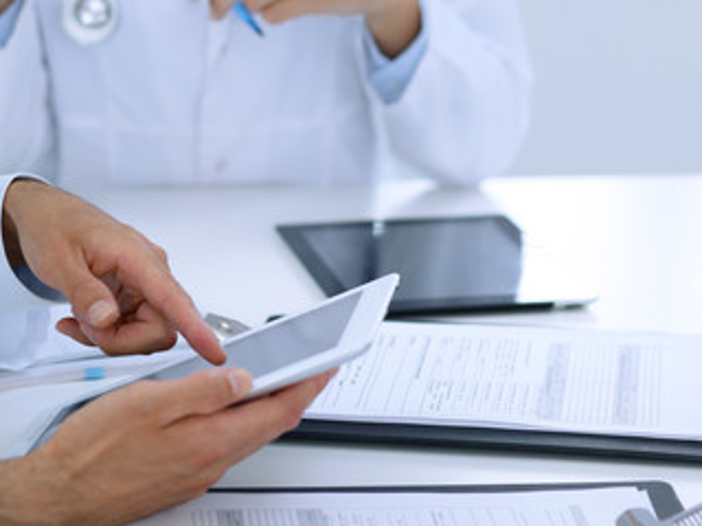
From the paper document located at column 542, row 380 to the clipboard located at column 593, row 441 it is 8.2 cm.
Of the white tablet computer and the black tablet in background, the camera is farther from the black tablet in background.
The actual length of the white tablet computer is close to 21.7 cm.
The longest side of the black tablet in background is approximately 24.3 cm.
